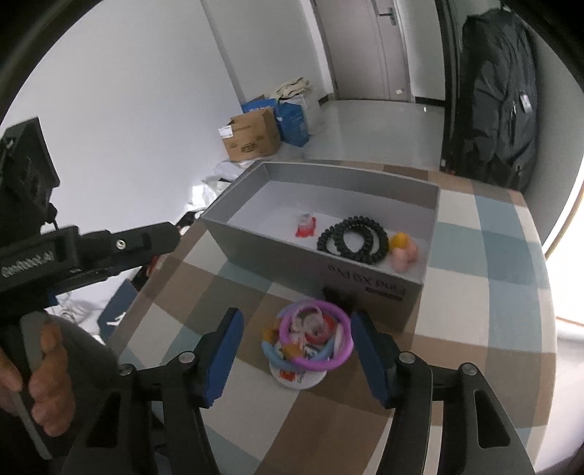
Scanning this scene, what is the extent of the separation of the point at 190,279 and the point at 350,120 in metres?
1.802

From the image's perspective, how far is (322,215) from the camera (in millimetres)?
243

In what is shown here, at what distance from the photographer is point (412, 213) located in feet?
0.586

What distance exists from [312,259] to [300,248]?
0.033 ft

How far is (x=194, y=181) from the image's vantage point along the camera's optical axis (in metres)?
1.035

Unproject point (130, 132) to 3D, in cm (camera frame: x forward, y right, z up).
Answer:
(66.1, -72.0, 52.6)

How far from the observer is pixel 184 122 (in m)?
0.869

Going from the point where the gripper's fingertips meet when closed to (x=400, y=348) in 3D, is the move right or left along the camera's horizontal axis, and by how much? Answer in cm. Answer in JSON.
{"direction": "right", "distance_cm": 7.1}

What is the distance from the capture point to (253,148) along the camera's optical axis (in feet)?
3.458

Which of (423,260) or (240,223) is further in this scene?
(240,223)

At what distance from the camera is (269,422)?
12.3cm

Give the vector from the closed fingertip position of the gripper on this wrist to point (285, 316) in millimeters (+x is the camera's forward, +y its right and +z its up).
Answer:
(30, -10, -9)

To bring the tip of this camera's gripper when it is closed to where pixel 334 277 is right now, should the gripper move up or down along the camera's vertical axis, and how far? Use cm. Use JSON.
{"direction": "up", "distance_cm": 2.2}

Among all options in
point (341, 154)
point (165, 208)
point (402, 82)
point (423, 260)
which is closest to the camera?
point (423, 260)

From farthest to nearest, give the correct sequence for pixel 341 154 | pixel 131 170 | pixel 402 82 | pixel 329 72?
pixel 329 72, pixel 402 82, pixel 341 154, pixel 131 170

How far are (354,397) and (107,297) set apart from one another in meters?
1.057

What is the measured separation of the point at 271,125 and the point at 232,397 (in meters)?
1.169

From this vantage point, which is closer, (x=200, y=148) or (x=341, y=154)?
(x=200, y=148)

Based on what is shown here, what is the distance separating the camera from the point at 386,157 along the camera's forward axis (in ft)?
3.585

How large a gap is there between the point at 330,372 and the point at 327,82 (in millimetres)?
2672

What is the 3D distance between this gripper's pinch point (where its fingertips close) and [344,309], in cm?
5.1

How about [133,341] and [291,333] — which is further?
[133,341]

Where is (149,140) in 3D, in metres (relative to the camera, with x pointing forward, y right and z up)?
(0.755, -0.666, 0.510)

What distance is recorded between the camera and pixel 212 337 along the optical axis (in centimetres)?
8.5

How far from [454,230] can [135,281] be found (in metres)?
1.103

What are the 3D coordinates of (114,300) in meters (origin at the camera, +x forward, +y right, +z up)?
(0.699, -0.769, -0.191)

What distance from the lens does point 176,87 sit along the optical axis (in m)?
0.746
